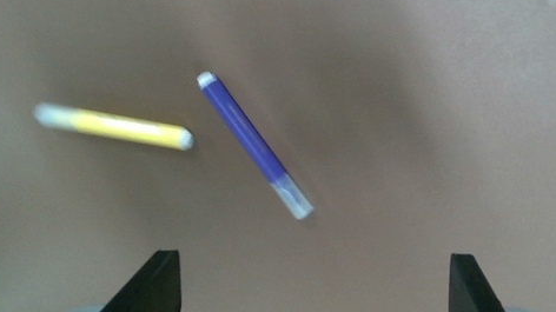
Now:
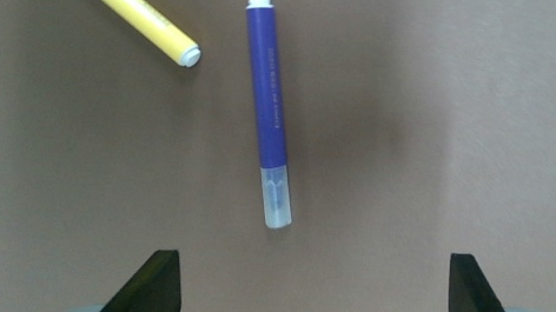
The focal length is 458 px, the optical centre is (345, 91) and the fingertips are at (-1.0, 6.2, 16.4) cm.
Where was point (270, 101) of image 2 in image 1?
[250, 138]
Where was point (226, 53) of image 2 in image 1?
[208, 124]
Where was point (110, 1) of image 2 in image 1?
[116, 135]
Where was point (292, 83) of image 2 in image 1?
[264, 121]
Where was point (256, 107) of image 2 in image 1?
[243, 147]
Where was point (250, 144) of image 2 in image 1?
[257, 172]
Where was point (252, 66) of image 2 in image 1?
[227, 123]
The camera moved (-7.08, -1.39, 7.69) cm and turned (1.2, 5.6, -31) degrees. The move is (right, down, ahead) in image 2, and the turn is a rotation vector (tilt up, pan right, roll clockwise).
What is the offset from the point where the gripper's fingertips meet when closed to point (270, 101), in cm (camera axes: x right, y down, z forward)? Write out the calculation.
In image 1: (250, 138)
Lens distortion: small
Corrected for the turn = (250, 138) rotated by (-1.2, -5.6, 31) degrees = (191, 79)
Disparity in x = 191 - 270 = -79 px
Pixels from centre = 191 - 345 = -154 px
Depth = (focal length * move right - pixels from centre * move ahead) / disparity = (458 * (-7.08) - (-154) * 7.69) / (-79) = (-3242.64 - (-1184.26)) / (-79) = -2058.38 / (-79) = 26.1 cm
Right of the camera = (x - centre x) * depth / focal length = (270 - 345) * 26.1 / 458 = -4.3 cm
Down from the camera = (y - centre y) * depth / focal length = (101 - 91) * 26.1 / 458 = 0.6 cm
From the fingertips = (right, down, depth) - fingertips = (-4.3, 0.6, 26.1) - (-1.0, 6.2, 16.4) = (-3.3, -5.6, 9.7) cm
If I closed now, would that point be between the fingertips? no
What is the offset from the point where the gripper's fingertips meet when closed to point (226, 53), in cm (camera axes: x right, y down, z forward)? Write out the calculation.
In image 1: (208, 124)
Lens distortion: small
Corrected for the turn = (208, 124) rotated by (-1.2, -5.6, 31) degrees = (160, 44)
Disparity in x = 160 - 226 = -66 px
Pixels from centre = 160 - 345 = -185 px
Depth = (focal length * move right - pixels from centre * move ahead) / disparity = (458 * (-7.08) - (-185) * 7.69) / (-66) = (-3242.64 - (-1422.65)) / (-66) = -1819.99 / (-66) = 27.6 cm
Right of the camera = (x - centre x) * depth / focal length = (226 - 345) * 27.6 / 458 = -7.2 cm
Down from the camera = (y - centre y) * depth / focal length = (53 - 91) * 27.6 / 458 = -2.3 cm
From the fingertips = (right, down, depth) - fingertips = (-7.2, -2.3, 27.6) - (-1.0, 6.2, 16.4) = (-6.2, -8.5, 11.2) cm
If I closed now, would that point be between the fingertips? no
